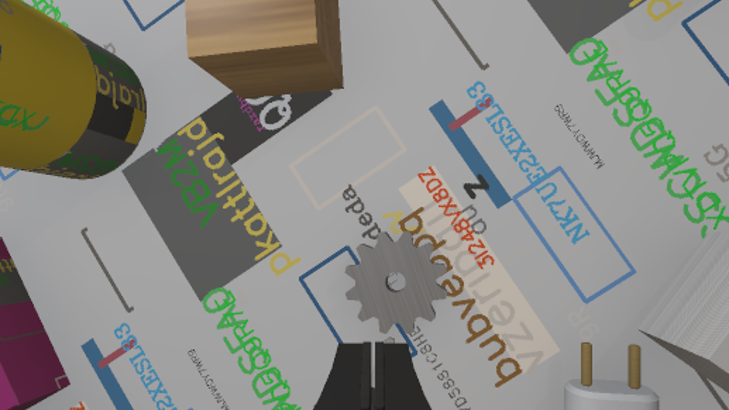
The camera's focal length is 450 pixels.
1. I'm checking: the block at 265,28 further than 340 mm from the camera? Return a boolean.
False
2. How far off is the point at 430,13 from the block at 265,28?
84 mm
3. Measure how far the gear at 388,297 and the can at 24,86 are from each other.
156 mm
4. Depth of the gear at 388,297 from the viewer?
197 mm
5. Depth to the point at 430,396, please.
201 mm
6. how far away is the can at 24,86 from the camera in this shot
163 mm
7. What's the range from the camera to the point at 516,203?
202 mm
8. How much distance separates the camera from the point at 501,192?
203 mm
